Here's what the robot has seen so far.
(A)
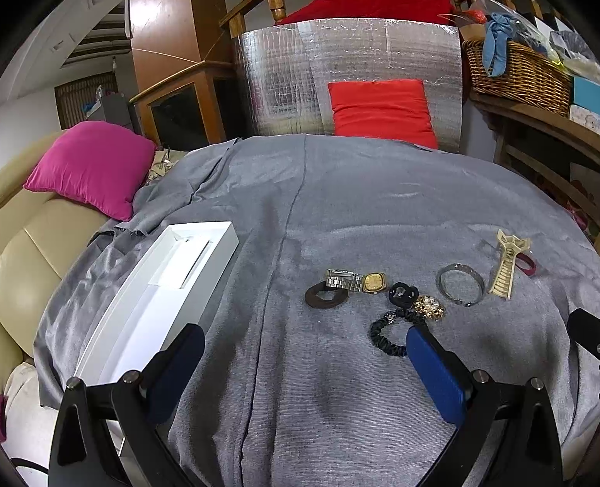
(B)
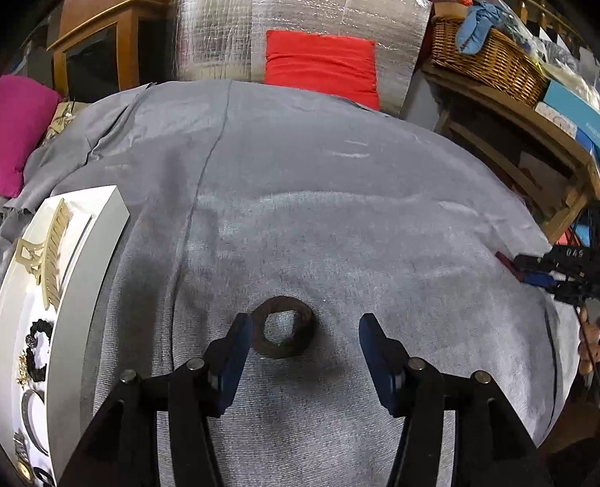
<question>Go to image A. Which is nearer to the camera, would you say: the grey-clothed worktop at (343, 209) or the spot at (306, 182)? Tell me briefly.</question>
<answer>The grey-clothed worktop at (343, 209).</answer>
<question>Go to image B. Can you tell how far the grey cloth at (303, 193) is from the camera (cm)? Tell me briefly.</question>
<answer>About 26.3 cm from the camera.</answer>
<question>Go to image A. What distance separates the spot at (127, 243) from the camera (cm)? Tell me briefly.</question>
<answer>Close to 45.8 cm.</answer>
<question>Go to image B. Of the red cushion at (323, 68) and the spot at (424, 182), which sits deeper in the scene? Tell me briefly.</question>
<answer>The red cushion at (323, 68).</answer>
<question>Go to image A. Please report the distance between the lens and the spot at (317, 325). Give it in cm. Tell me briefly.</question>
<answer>Depth: 23.0 cm.</answer>
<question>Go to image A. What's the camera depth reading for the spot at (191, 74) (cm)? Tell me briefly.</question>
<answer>70.5 cm or so.</answer>
